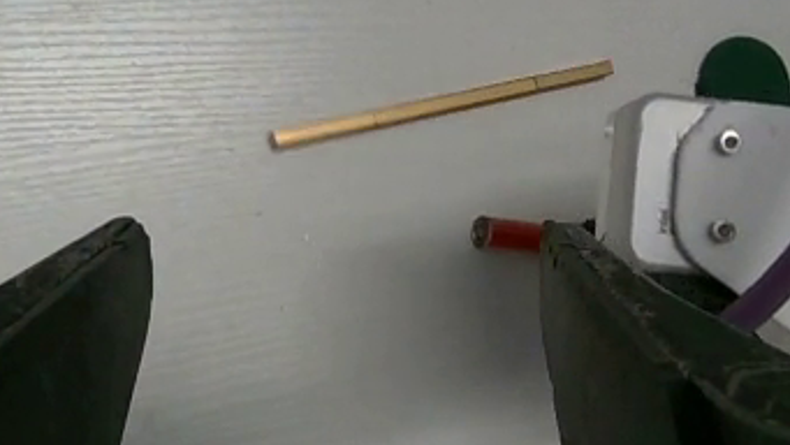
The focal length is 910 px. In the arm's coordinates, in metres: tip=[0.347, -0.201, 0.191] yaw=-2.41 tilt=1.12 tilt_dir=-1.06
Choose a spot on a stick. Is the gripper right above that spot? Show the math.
Stick: pixel (496, 93)
Spot straight below the gripper: (149, 277)
Offset right in the image ≈ 0.135 m
Offset up in the image ≈ 0.075 m
Image right, in the arm's axes = (cos(yaw), sin(yaw)) = (cos(-2.41), sin(-2.41)) = (-0.744, -0.668)
Image up, in the arm's axes = (-sin(yaw), cos(yaw)) = (0.668, -0.744)
Move = offset right * image right + offset up * image up = 0.135 * (-0.744, -0.668) + 0.075 * (0.668, -0.744) = (-0.050, -0.146) m
Target = tip + move = (0.347, -0.201) + (-0.050, -0.146) = (0.297, -0.347) m
Length of the move = sqrt((-0.050)^2 + (-0.146)^2) = 0.154 m
Lined up (within 0.02 m)? 0.154 >= 0.02, so no
